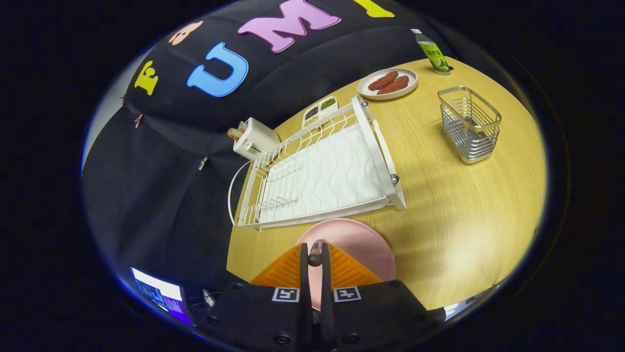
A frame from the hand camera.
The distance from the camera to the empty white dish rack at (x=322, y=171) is 359 mm.
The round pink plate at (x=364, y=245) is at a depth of 221 mm.
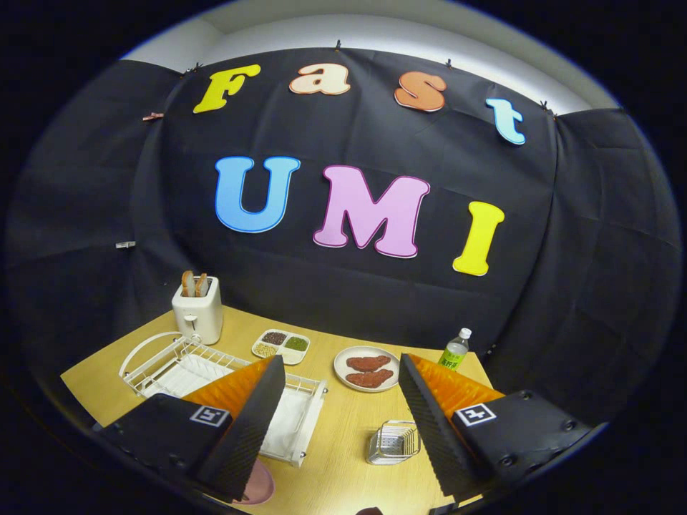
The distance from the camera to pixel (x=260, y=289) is 807 mm.
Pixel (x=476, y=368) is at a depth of 555 mm.
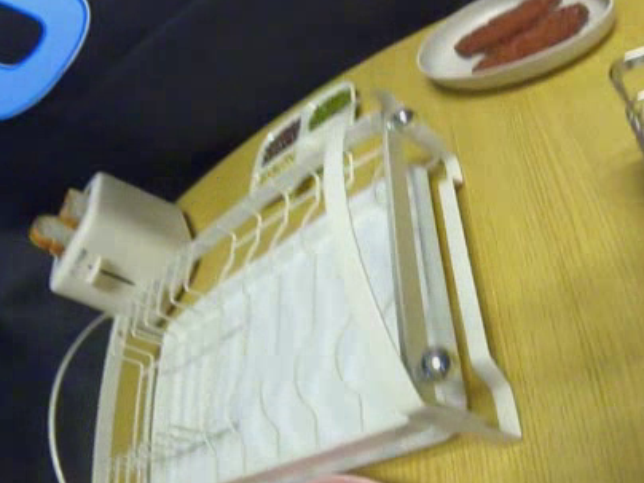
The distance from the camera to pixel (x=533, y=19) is 424 mm.
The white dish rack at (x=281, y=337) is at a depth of 402 mm.
